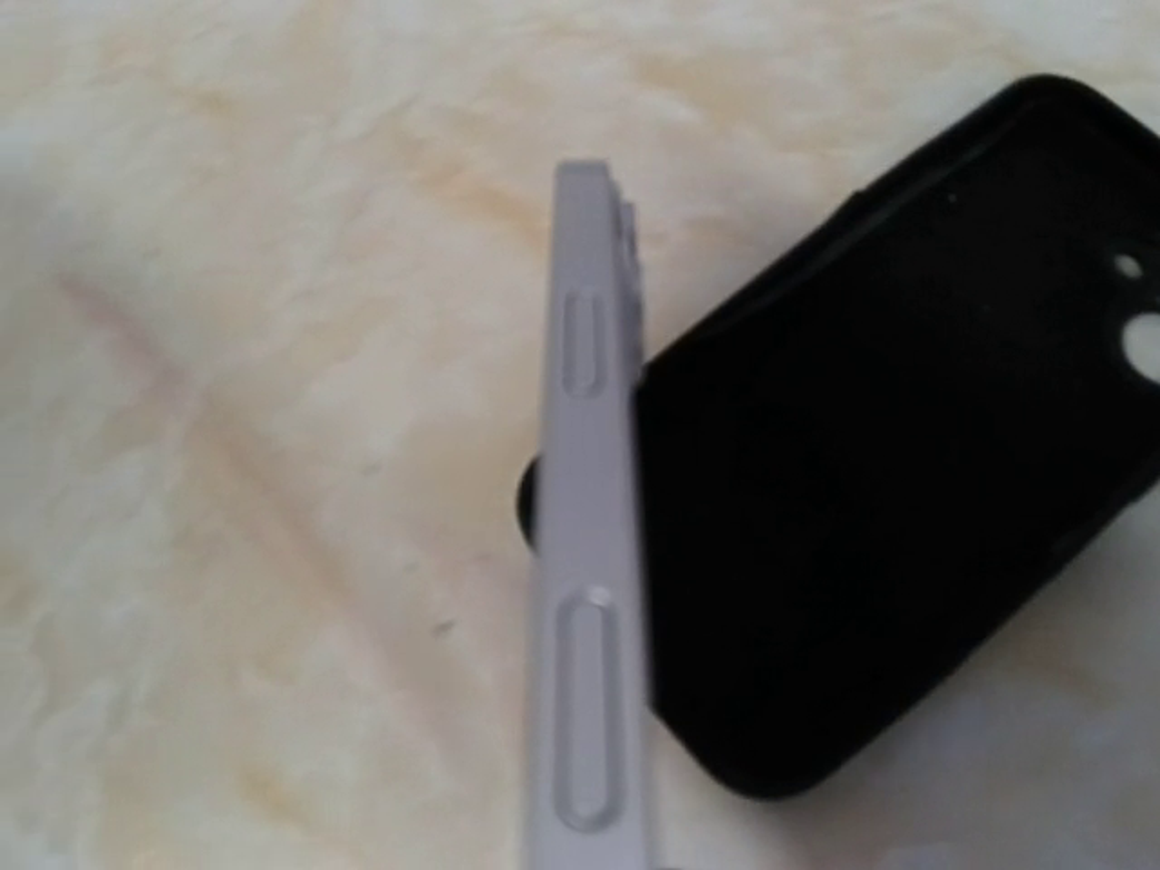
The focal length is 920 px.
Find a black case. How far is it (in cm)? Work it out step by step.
Pixel: (892, 435)
Edge pixels: (774, 265), (1041, 585)
Size in pixels = sqrt((1041 - 774)**2 + (585 - 265)**2) = 417 px
Physical size ~ 7.7 cm
Distance = focal length * physical size / size in pixels = 920 * 7.7 / 417 = 17.0 cm
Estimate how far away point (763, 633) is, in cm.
15.1
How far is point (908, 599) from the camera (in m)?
0.15
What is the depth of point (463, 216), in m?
0.20
